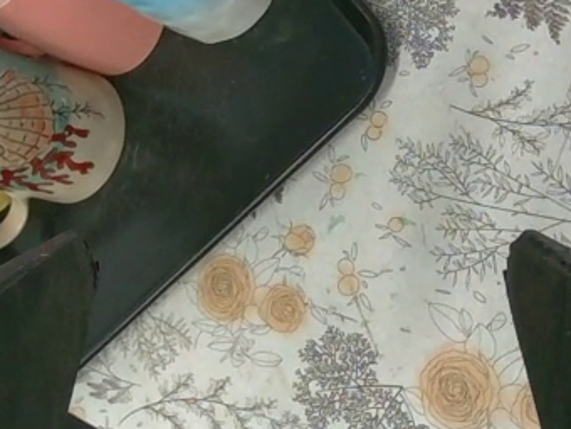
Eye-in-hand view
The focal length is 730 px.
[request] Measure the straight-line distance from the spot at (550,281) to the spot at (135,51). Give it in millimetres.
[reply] Approx. 391 mm
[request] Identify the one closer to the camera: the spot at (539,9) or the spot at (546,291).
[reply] The spot at (546,291)
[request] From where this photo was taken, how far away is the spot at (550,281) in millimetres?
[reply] Approx. 123 mm
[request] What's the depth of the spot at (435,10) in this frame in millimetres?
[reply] Approx. 384 mm
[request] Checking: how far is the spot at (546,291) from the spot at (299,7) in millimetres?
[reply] Approx. 331 mm
